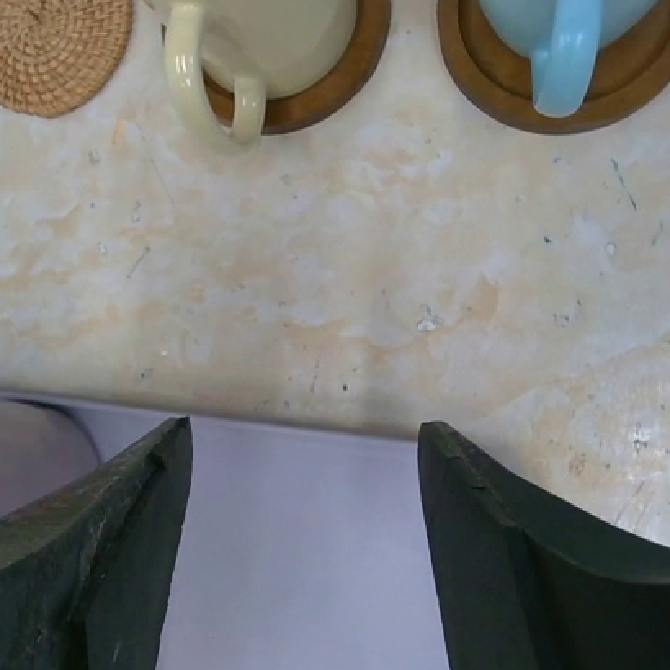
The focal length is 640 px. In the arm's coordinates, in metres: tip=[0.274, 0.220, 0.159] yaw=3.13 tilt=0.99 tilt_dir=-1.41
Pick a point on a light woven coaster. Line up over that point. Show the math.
Light woven coaster: pixel (48, 15)
Where the gripper would land: (387, 423)
Error right in the image: about -0.172 m
Error up in the image: about 0.206 m
Image right, in the arm's axes = (cos(yaw), sin(yaw)) = (cos(3.13), sin(3.13)) = (-1.000, 0.012)
Image up, in the arm's axes = (-sin(yaw), cos(yaw)) = (-0.012, -1.000)
Move = error right * image right + error up * image up = -0.172 * (-1.000, 0.012) + 0.206 * (-0.012, -1.000) = (0.170, -0.208) m
Goal = tip + move = (0.274, 0.220) + (0.170, -0.208) = (0.444, 0.012) m
Distance to move = sqrt(0.170^2 + (-0.208)^2) = 0.269 m
Already lined up (within 0.02 m)? 0.269 >= 0.02, so no
